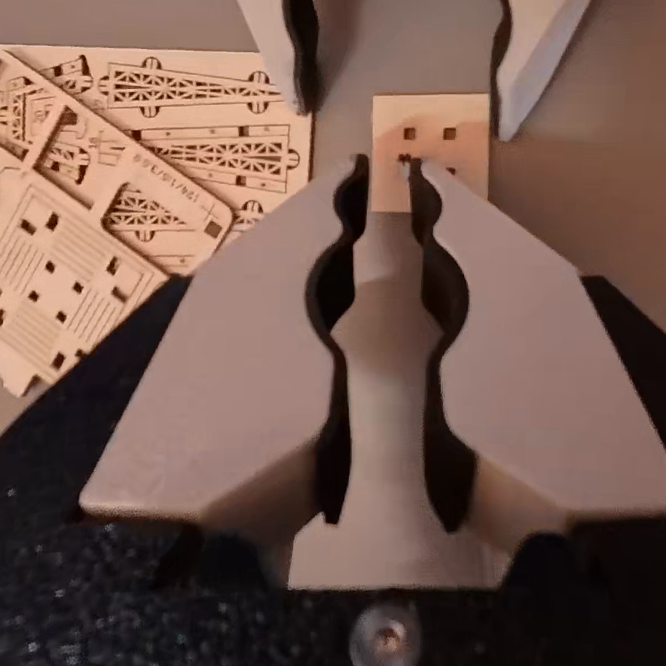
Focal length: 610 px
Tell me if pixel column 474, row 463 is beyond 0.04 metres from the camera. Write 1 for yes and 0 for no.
1
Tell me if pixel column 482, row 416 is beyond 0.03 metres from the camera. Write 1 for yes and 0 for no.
1
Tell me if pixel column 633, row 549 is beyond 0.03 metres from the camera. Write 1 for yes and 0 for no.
1
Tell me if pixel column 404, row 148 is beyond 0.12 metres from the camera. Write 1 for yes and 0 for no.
1
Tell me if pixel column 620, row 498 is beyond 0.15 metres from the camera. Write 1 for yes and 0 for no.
0
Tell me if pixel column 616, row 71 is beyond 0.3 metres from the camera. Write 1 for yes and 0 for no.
0
